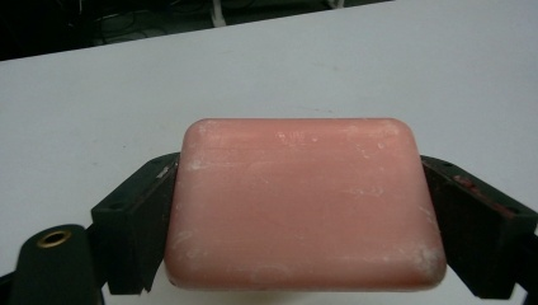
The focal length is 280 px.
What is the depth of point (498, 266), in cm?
6.5
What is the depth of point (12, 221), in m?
0.203
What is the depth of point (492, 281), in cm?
6.6
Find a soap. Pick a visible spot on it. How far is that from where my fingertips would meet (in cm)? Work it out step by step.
Where the fingertips would meet: at (292, 170), depth: about 11.4 cm
Soap: at (303, 215), depth: about 7.2 cm
Ahead = object depth - fingertip depth = 7.2 - 11.4 = -4.2 cm
Right of the fingertips: about -0.1 cm
Down from the fingertips: about 0.9 cm
Total distance = sqrt(ahead^2 + right^2 + down^2) = sqrt((-4.2)^2 + (-0.1)^2 + 0.9^2) = 4.3 cm
